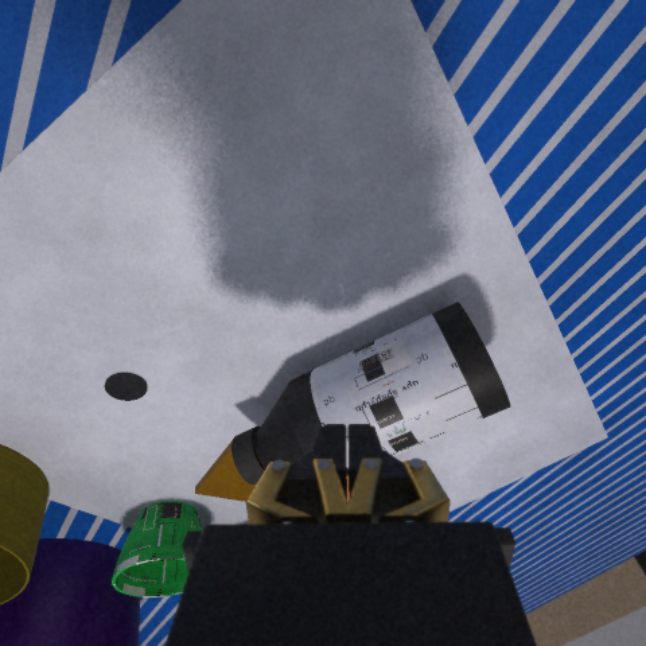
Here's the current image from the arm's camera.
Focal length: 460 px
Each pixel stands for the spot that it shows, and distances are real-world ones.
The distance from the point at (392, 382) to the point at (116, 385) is 150 mm.
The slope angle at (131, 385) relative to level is 0°.
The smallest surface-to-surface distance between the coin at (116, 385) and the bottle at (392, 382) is 55 mm.
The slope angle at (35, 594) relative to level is 82°.
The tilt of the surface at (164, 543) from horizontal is 81°.
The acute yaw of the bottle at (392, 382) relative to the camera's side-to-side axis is 27°.
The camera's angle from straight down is 42°.
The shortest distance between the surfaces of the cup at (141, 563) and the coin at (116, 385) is 111 mm.
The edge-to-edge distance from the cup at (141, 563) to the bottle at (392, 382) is 90 mm.
